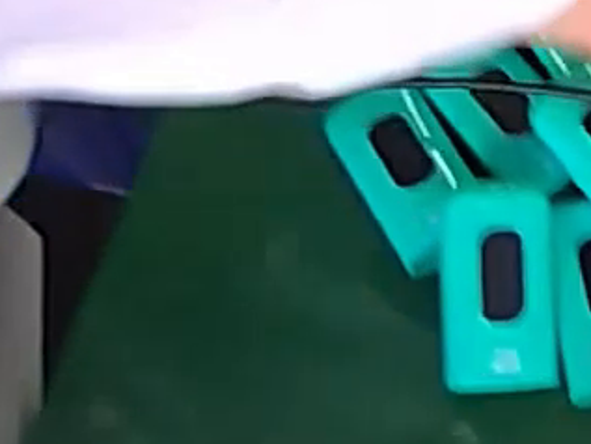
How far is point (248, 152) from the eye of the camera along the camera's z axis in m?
0.448

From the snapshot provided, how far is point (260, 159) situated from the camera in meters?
0.447

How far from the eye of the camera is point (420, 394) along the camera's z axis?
0.406 metres

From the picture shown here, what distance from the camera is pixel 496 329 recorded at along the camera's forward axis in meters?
0.373

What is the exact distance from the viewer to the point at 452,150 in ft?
1.333

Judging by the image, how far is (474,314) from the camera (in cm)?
37.4

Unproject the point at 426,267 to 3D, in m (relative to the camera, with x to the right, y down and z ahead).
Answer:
(0.044, 0.016, 0.405)

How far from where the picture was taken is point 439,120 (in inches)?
16.04

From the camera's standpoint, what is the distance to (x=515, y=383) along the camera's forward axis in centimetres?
37.3

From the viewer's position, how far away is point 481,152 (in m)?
0.406
